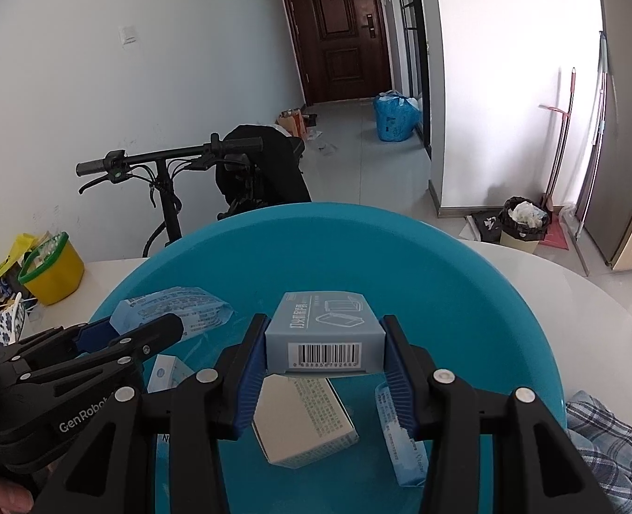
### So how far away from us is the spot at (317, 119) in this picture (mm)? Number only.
3082

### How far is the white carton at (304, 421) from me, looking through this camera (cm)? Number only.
15.3

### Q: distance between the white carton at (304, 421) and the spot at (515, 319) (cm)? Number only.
13.7

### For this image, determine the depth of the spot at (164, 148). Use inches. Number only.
44.4

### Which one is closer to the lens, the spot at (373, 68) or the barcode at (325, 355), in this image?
barcode at (325, 355)

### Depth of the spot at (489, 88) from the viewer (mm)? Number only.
932

